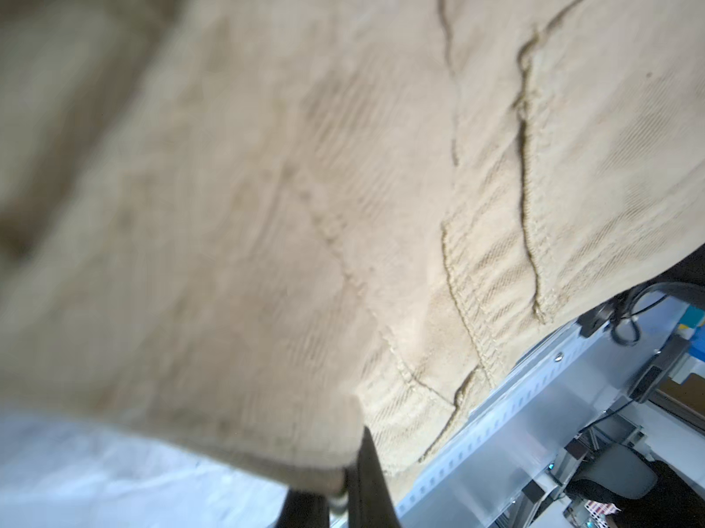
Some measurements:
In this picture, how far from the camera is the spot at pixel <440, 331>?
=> 0.119 m
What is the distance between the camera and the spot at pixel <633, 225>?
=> 0.146 m
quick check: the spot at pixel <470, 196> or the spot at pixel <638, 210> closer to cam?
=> the spot at pixel <470, 196>
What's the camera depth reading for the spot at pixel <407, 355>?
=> 0.113 m
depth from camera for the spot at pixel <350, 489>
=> 0.066 m
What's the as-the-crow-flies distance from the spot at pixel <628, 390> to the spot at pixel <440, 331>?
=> 0.750 m
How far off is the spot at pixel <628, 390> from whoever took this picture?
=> 0.617 m
